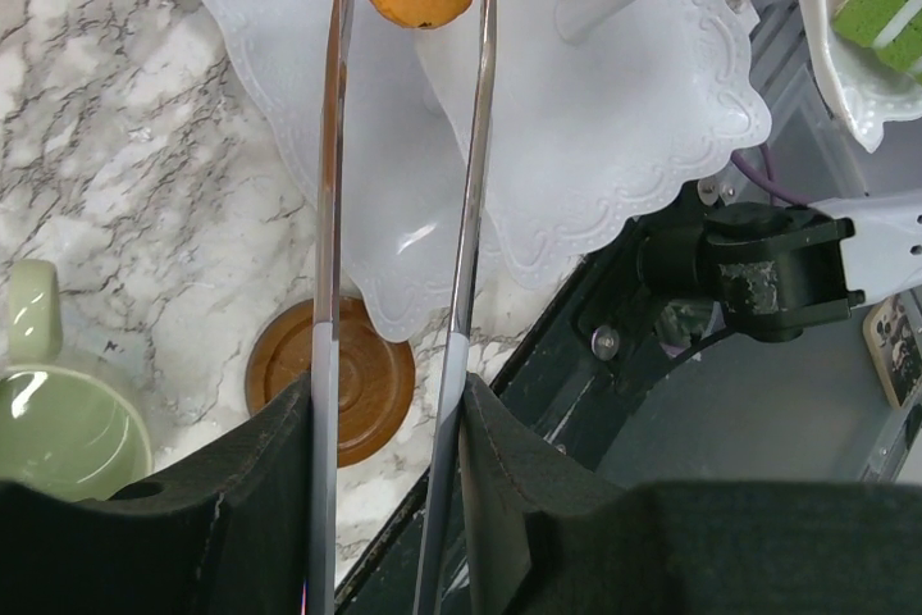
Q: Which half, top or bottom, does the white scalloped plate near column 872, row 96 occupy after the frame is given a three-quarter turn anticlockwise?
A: bottom
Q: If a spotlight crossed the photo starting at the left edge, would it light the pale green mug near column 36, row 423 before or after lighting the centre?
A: before
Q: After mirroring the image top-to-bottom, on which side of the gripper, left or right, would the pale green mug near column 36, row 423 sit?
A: left
